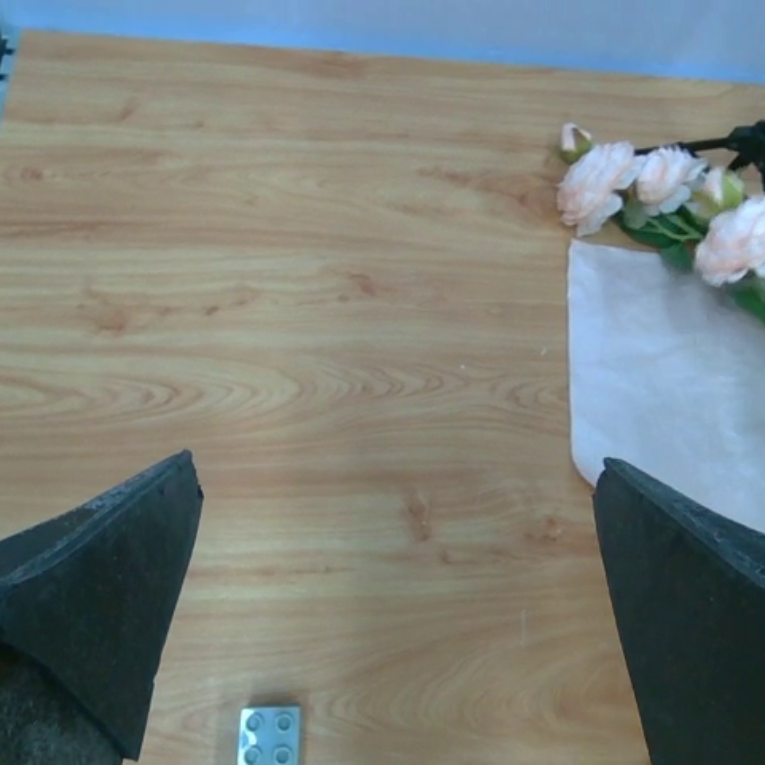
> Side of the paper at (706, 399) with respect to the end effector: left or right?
right
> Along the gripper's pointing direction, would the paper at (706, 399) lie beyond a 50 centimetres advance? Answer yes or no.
no
